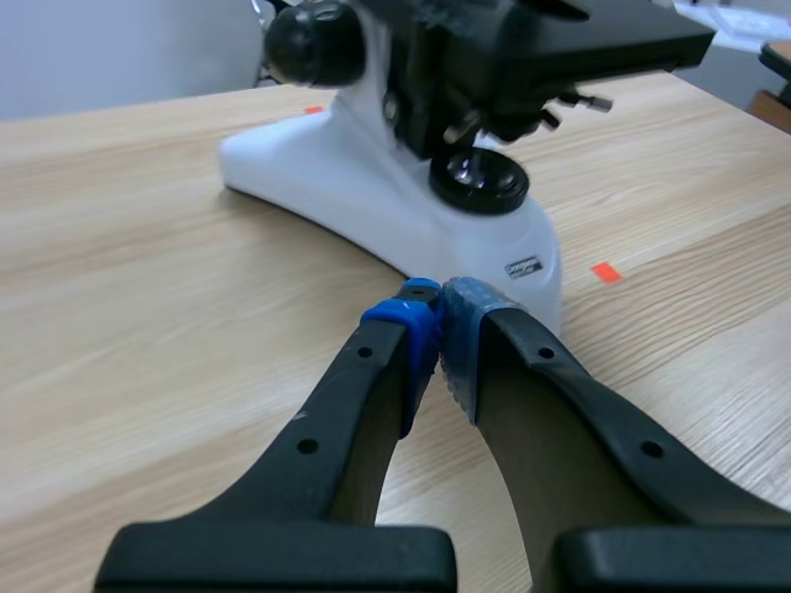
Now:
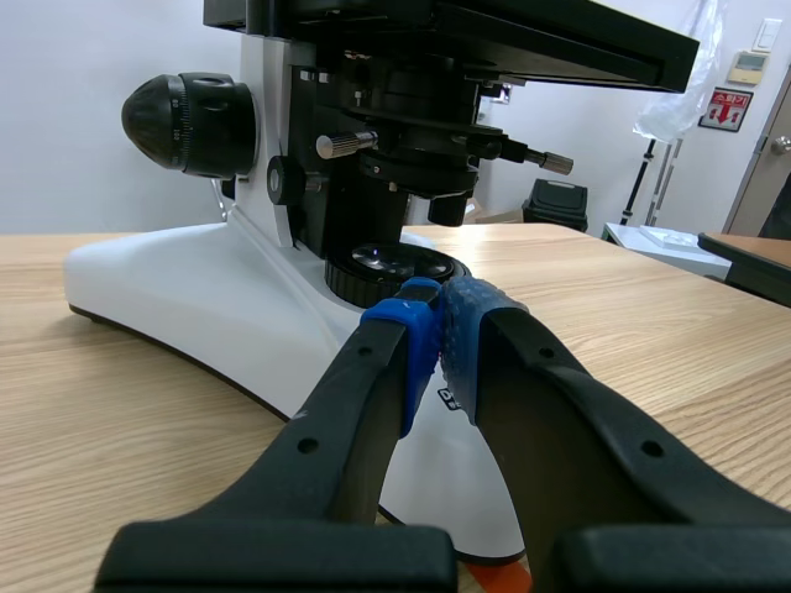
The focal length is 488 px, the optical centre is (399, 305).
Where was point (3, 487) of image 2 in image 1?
[252, 317]
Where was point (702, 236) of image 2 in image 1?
[766, 49]
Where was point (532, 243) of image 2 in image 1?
hidden
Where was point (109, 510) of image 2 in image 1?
[314, 330]
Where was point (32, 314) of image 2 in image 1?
[198, 189]
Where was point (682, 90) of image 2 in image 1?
[696, 64]
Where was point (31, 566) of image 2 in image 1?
[290, 357]
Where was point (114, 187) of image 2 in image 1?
out of view
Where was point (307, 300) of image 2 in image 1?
[416, 201]
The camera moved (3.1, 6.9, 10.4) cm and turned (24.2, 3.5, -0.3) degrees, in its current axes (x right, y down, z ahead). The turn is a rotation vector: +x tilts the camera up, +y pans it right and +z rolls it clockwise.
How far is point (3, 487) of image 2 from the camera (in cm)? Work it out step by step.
Match in image 1: (252, 317)
Lens distortion: small
Without the rotation = (252, 317) rotated by (-24.2, -3.5, 0.3) degrees = (200, 541)
Parallax in x = 200 - 3 = 197 px
Pixels from centre = 200 - 399 = -199 px
Depth = (focal length * move right - pixels from centre * move ahead) / parallax = (488 * 3.1 - (-199) * 10.4) / 197 = (1512.8 - (-2069.6)) / 197 = 3582.4 / 197 = 18.2 cm
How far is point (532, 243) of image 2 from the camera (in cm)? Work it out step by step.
Match in image 1: hidden, so can't triangulate
Depth by eye: about 62.9 cm
